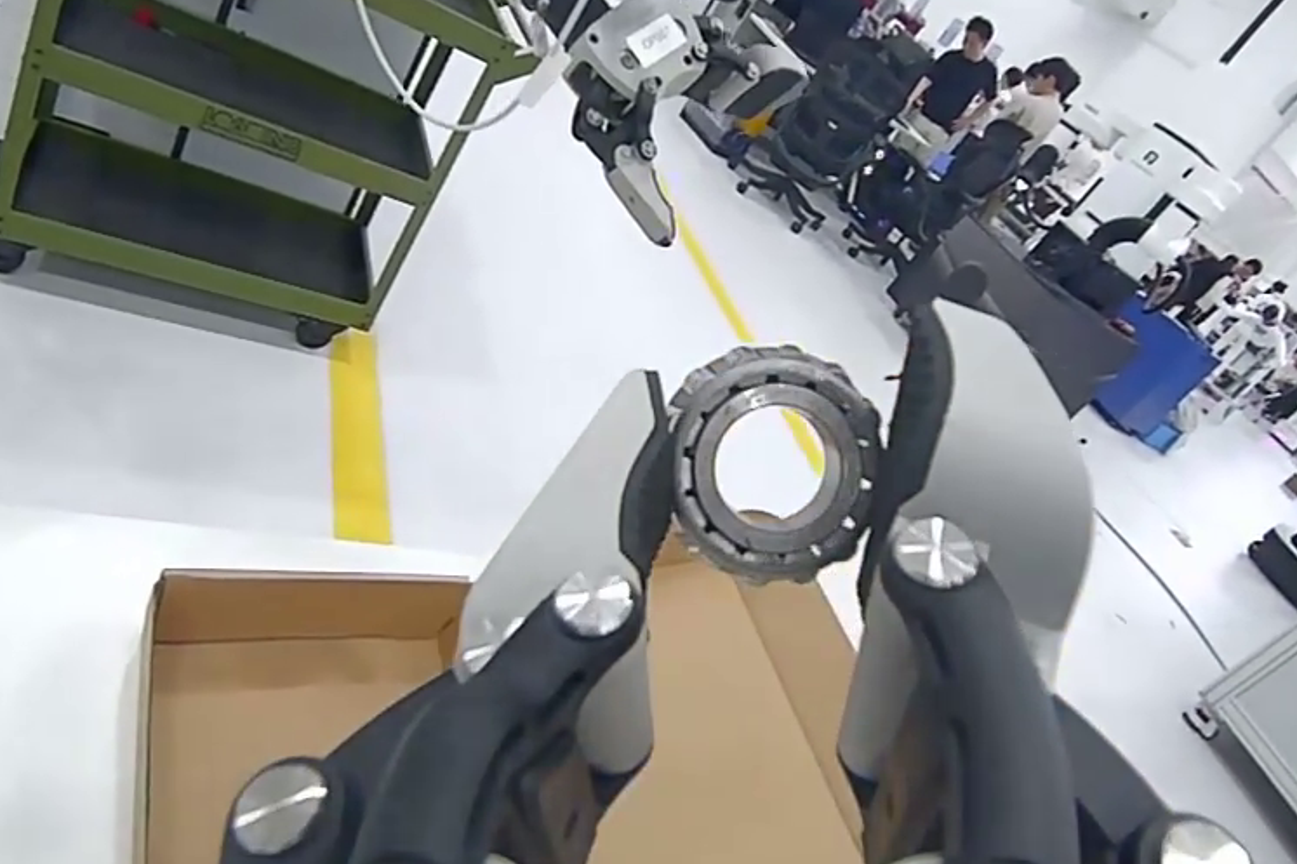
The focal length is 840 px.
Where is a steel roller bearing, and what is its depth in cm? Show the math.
Location: (753, 544)
Opposite edges: (776, 346), (776, 579)
Apparent size = 579 − 346 = 233 px
Real size ≈ 3.4 cm
Distance from the camera = focal length × real size ÷ apparent size = 840 × 3.4 ÷ 233 = 12.3 cm
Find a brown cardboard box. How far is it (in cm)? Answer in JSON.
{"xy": [738, 819], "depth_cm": 55.4}
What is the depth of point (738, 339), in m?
2.649
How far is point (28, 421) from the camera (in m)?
1.187
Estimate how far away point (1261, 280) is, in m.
5.599
